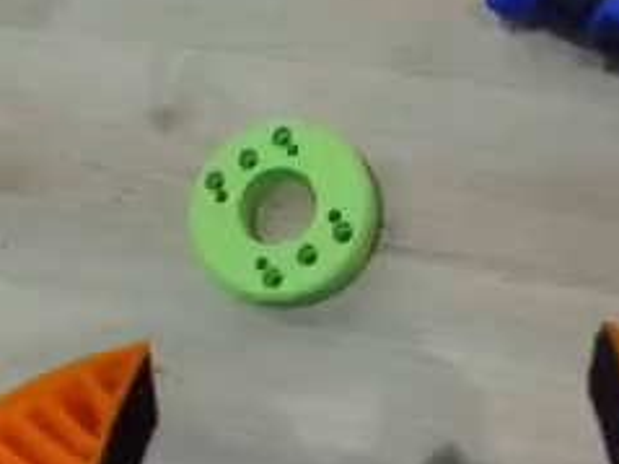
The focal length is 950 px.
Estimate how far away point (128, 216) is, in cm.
48.1
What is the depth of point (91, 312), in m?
0.475
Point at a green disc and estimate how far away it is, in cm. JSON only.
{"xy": [273, 270], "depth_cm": 43.8}
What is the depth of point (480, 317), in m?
0.429
